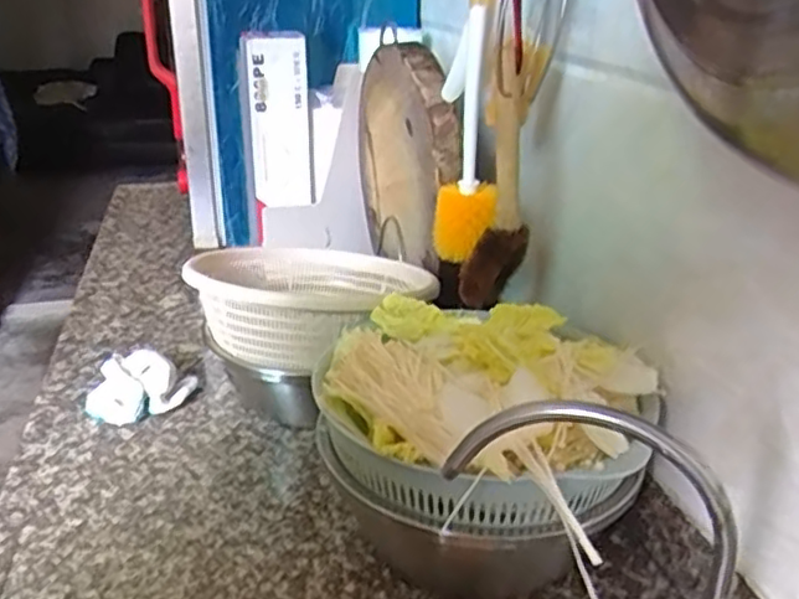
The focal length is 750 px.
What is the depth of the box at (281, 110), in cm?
108.3
